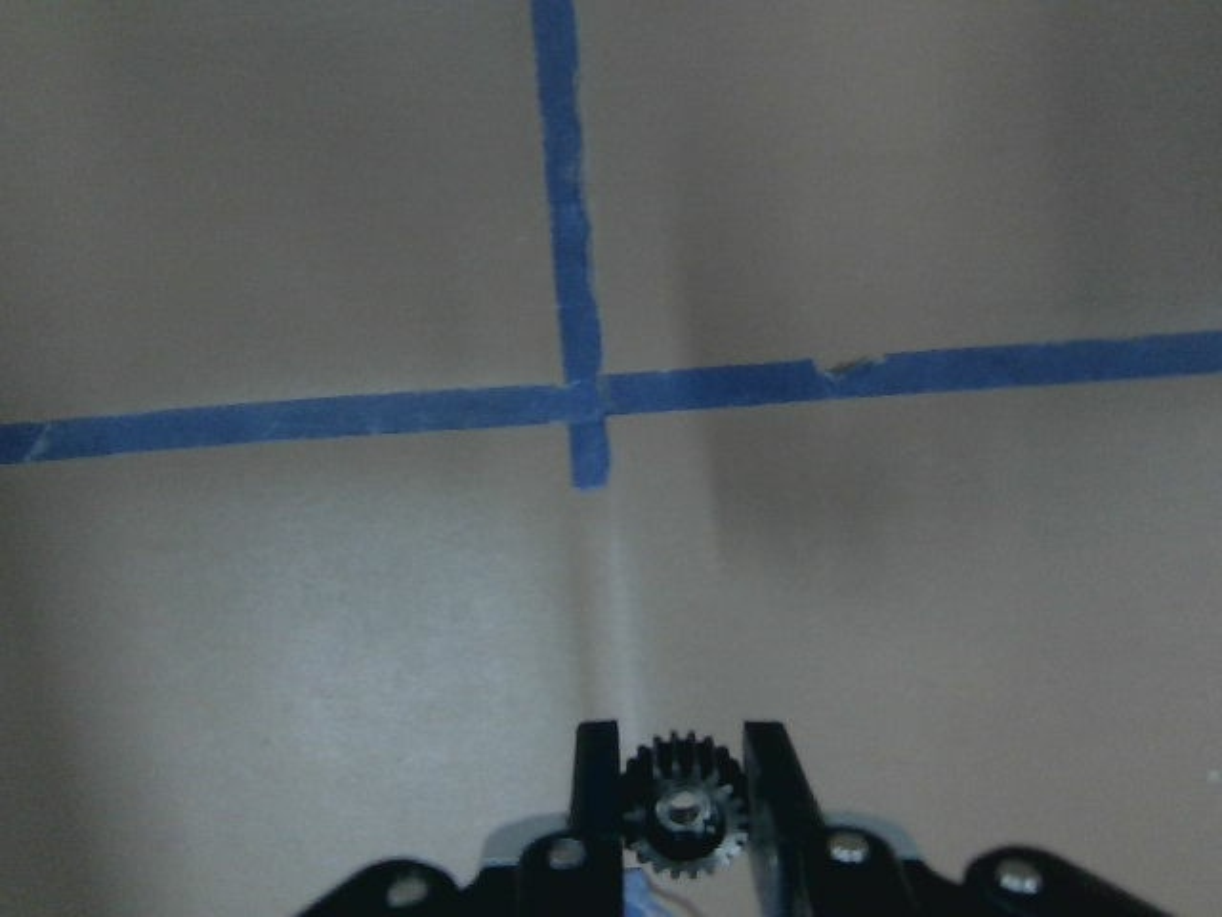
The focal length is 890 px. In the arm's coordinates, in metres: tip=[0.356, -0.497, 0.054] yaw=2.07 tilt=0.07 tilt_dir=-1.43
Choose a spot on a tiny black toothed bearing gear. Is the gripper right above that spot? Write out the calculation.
Tiny black toothed bearing gear: pixel (684, 788)
Spot straight below the gripper: (679, 666)
Error right in the picture ≈ 0.001 m
Error up in the picture ≈ 0.008 m (as if seen from straight overhead; perspective puts the point's pixel below the landing spot)
Picture right, in the arm's axes = (cos(yaw), sin(yaw)) = (cos(2.07), sin(2.07)) = (-0.479, 0.878)
Picture up, in the arm's axes = (-sin(yaw), cos(yaw)) = (-0.878, -0.479)
Move = error right × picture right + error up × picture up = 0.001 × (-0.479, 0.878) + 0.008 × (-0.878, -0.479) = (-0.008, -0.003) m
New position = tip + move = (0.356, -0.497) + (-0.008, -0.003) = (0.348, -0.500) m
Distance to move = √((-0.008)² + (-0.003)²) = 0.009 m
Lined up (within 0.02 m)? 0.009 < 0.02, so yes
